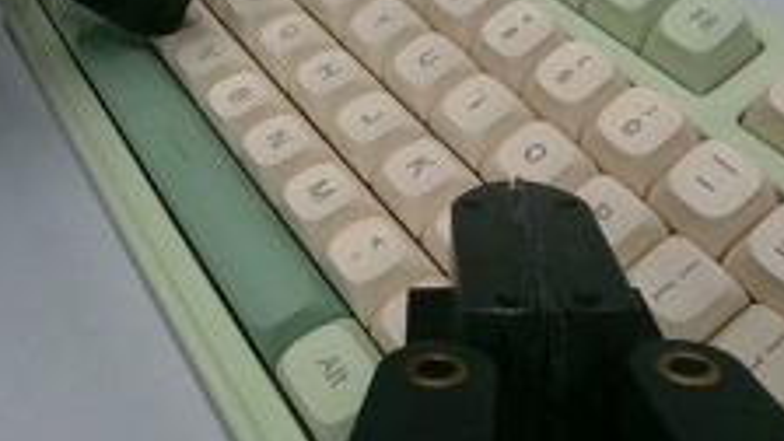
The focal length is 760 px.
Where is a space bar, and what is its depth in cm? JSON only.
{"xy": [281, 295], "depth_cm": 14.5}
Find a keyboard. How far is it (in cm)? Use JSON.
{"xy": [446, 40], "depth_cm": 17.5}
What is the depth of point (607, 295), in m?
0.076
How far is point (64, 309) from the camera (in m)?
0.184
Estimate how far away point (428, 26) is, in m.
0.185
